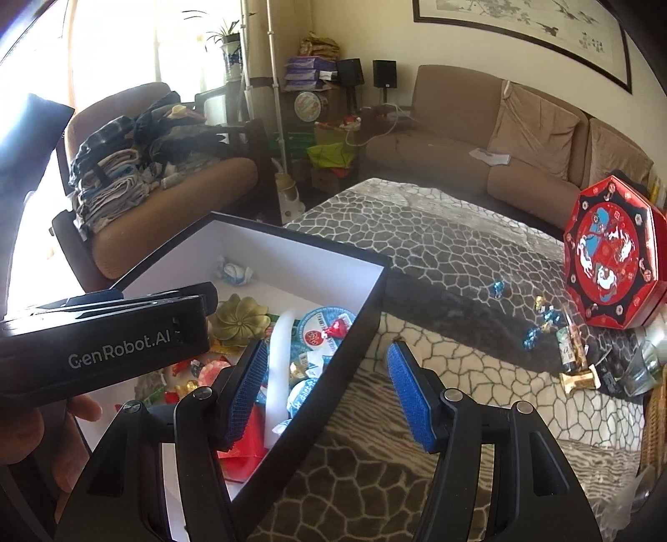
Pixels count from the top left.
how far away is the point at column 422, row 134 from the camera in this shot
I need it in centimetres.
About 122.7 cm.

If I'm looking through this camera, how far away is the point at column 517, row 334 (centimetres)?
About 30.0 cm.

What depth does the camera see the point at column 332, row 343 at (centimetres)?
About 27.2 cm.

